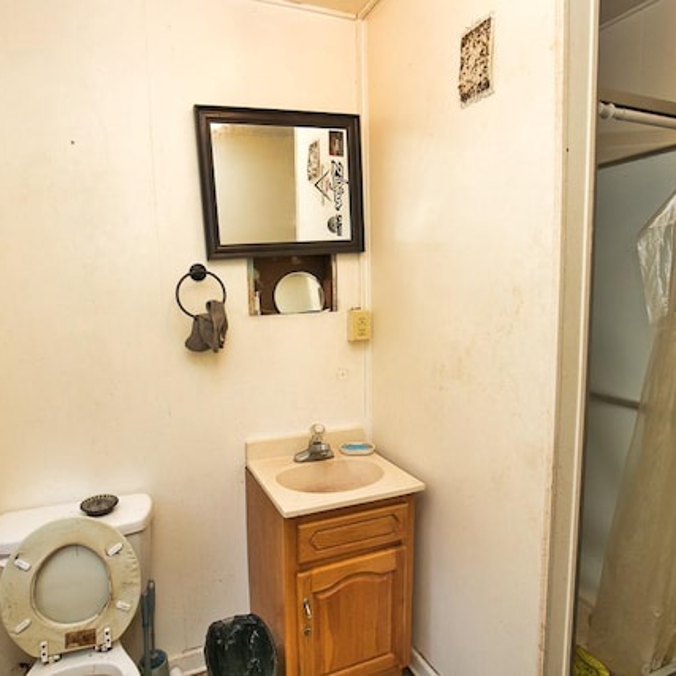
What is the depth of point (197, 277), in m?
1.54
